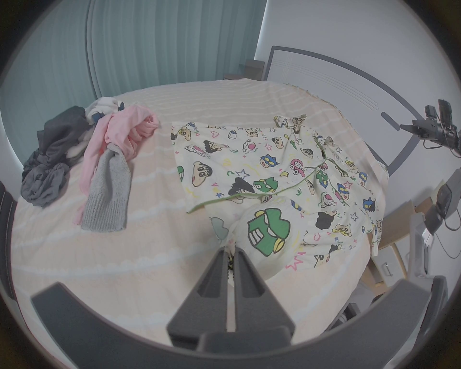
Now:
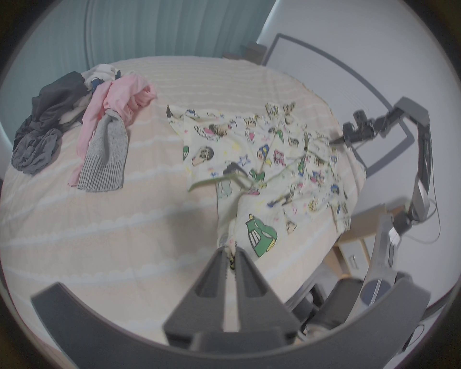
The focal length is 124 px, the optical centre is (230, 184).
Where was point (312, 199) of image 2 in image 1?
[341, 220]
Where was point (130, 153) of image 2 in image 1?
[133, 189]
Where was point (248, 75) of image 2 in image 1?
[250, 92]
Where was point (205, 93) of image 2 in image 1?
[209, 116]
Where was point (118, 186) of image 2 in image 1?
[121, 227]
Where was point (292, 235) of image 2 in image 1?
[322, 268]
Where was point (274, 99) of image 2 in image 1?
[281, 112]
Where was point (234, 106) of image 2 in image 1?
[240, 126]
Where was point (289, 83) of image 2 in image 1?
[293, 92]
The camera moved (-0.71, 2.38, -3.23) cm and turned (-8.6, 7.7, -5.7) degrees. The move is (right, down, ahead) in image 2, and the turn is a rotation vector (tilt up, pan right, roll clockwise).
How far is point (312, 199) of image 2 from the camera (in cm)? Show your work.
In image 1: (341, 220)
Lens distortion: too large to triangulate
Estimated depth ≈ 27.8 cm
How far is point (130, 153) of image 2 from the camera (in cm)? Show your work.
In image 1: (133, 189)
Lens distortion: too large to triangulate
Estimated depth ≈ 20.2 cm
